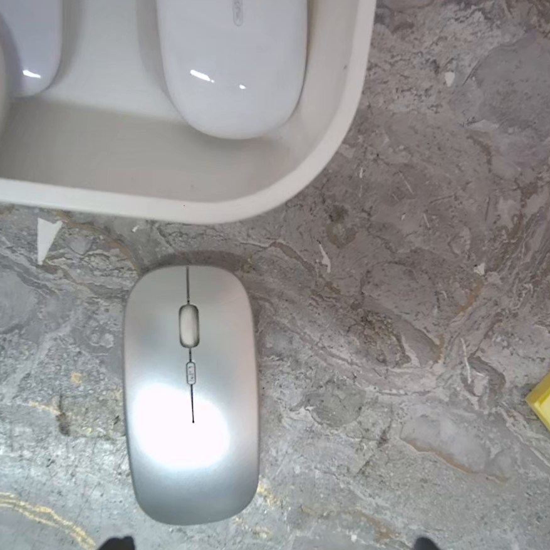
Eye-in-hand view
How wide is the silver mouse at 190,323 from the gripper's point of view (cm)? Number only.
5.4
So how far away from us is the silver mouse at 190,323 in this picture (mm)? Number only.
174
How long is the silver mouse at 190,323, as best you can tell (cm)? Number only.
10.7
